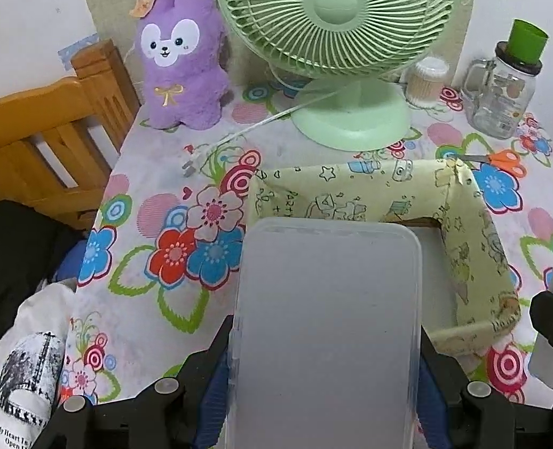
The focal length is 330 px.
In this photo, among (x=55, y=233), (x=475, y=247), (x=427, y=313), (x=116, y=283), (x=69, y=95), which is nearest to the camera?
(x=475, y=247)

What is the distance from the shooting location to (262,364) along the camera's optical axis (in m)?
0.089

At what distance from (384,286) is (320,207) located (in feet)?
0.681

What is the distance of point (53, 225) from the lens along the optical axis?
752 mm

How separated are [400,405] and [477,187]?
23.0 cm

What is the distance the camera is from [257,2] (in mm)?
238

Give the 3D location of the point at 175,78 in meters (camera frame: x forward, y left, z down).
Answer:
(0.398, 0.141, -0.196)

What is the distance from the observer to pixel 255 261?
10.0 cm

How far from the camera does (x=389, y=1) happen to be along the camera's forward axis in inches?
8.14

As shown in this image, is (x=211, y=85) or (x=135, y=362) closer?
(x=135, y=362)

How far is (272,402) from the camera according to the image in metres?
0.085

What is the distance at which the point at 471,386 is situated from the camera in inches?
2.58

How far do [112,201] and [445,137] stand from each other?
1.558 feet

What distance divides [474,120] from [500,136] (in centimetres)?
4.8

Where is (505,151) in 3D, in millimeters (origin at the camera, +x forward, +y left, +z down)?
(393, -335, -114)

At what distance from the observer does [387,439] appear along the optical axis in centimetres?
7.5

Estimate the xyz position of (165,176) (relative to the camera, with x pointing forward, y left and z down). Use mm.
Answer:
(423, 151, -65)

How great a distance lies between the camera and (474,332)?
0.589 ft

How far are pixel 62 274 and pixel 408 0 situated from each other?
854 mm

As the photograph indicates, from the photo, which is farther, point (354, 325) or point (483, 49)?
point (483, 49)

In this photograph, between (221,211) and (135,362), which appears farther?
(221,211)

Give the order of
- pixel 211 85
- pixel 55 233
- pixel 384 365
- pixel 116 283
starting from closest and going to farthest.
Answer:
pixel 384 365, pixel 116 283, pixel 211 85, pixel 55 233

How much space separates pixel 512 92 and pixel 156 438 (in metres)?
0.500
